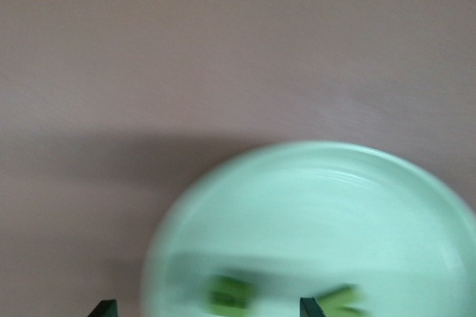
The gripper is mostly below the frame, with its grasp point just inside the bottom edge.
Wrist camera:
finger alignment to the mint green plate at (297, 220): 2.1 inches to the right, 1.5 inches up.
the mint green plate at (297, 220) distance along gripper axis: 1.4 inches.
